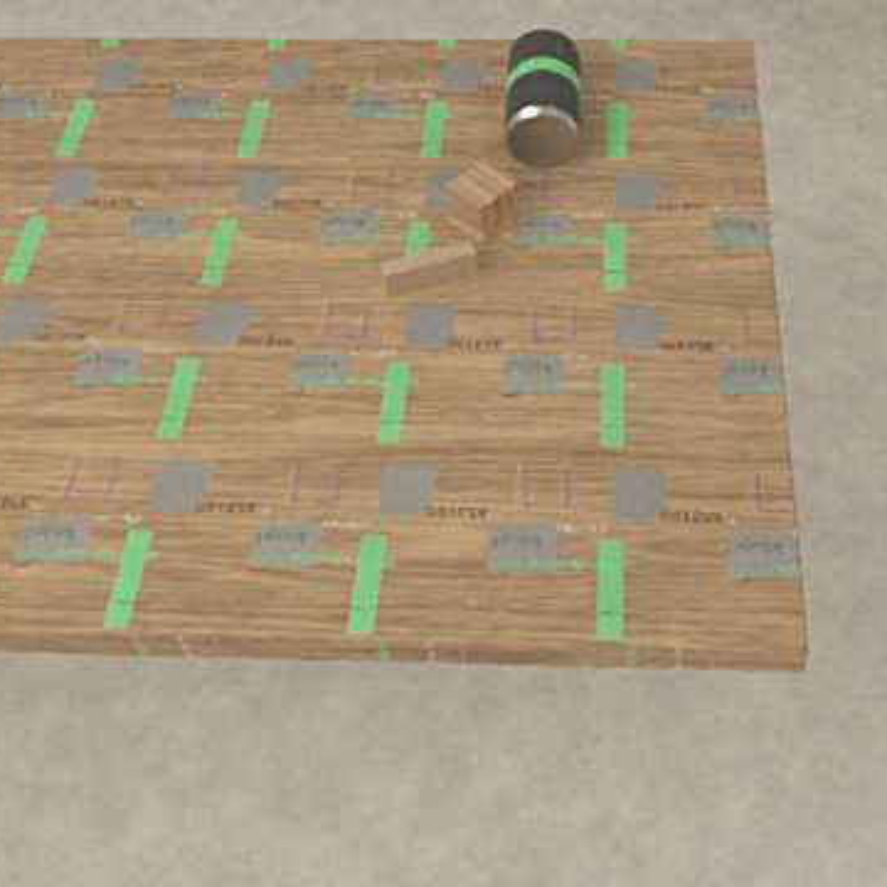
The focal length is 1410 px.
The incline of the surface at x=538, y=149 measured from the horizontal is 90°.
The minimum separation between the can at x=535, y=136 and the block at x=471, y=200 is 41 millimeters.
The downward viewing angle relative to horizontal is 50°.
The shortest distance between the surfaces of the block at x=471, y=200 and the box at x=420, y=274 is 22 millimeters.
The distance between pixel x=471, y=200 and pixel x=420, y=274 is 76 millimeters.
